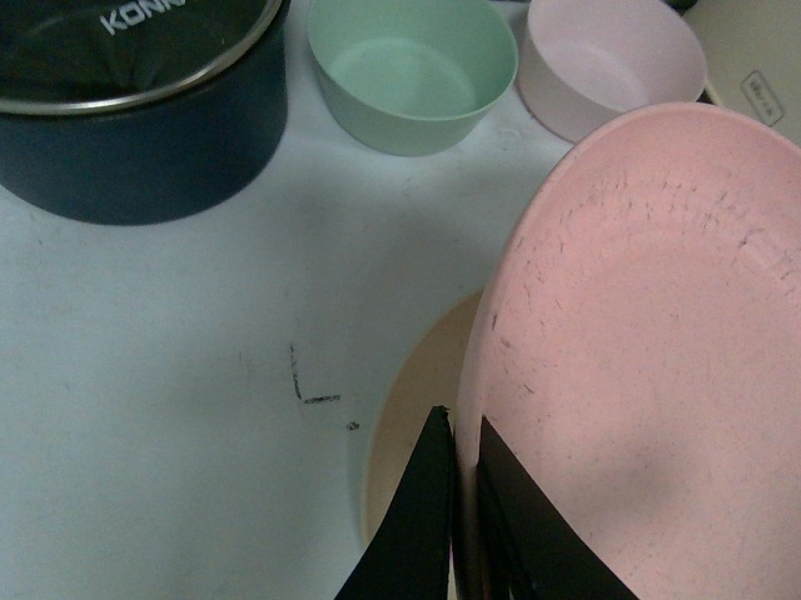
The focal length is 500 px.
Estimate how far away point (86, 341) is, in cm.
22.6
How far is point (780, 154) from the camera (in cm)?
16.2
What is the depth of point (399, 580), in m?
0.060
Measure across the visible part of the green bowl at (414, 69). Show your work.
Physical size ≈ 10.9 cm
Edges: (317, 78), (513, 78)
Apparent size = 513 - 317 = 196 px
